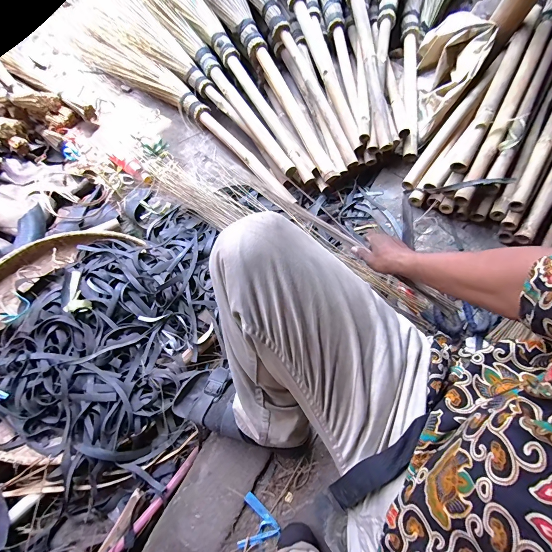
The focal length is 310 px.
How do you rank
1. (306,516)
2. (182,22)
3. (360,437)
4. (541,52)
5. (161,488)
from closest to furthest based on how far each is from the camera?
(360,437) < (306,516) < (161,488) < (541,52) < (182,22)

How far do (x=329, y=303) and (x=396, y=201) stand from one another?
575 millimetres

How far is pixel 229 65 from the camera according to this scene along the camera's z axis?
0.951 metres

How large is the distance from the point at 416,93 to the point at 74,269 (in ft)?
3.644

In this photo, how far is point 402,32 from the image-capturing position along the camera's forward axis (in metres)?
1.017

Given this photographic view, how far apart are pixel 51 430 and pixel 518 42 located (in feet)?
4.866

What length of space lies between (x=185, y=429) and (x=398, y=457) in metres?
0.520

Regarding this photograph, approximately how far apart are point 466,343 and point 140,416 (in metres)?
0.765

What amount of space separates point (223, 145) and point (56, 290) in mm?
658

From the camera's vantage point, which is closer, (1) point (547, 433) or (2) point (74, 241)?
(1) point (547, 433)

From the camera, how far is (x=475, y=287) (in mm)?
412

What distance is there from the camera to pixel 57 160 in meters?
1.030

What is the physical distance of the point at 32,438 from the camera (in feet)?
2.180

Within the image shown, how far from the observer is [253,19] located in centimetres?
93.1

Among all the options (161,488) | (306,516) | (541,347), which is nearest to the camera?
(541,347)

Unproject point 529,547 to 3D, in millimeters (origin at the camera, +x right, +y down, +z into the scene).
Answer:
(141, 151, 171)

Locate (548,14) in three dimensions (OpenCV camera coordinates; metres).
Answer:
(0.697, -0.670, 0.784)

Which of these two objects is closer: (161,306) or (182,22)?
(161,306)

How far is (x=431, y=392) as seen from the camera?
0.353m

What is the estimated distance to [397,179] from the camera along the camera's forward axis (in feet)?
2.857

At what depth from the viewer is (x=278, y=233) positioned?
0.357 m

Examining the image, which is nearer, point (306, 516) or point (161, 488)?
point (306, 516)

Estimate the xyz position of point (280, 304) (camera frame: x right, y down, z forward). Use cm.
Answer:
(0.5, 3.3, 35.3)
